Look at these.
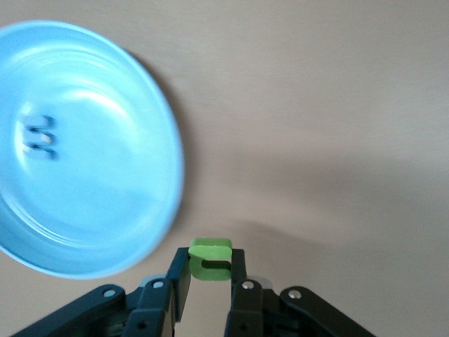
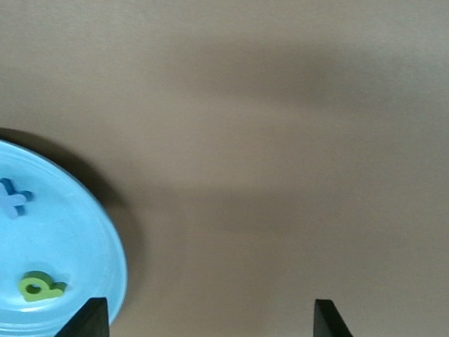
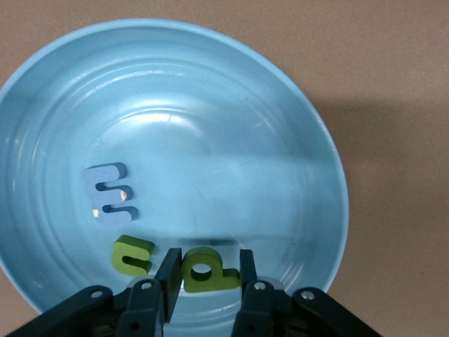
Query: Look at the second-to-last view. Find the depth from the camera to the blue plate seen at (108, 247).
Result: ~26.8 cm
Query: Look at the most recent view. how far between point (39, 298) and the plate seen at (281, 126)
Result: ~17.9 cm
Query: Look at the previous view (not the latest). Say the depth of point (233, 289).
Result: ~30.0 cm
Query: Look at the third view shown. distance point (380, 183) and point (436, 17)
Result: ~8.6 cm
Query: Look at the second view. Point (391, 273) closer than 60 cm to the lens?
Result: yes
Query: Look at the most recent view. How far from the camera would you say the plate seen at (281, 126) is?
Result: ~14.2 cm
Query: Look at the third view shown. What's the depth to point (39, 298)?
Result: ~16.7 cm
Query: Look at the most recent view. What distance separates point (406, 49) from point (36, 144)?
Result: ~20.6 cm
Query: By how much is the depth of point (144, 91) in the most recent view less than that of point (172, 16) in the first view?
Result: 5.5 cm
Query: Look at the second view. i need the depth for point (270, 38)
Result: ~22.8 cm
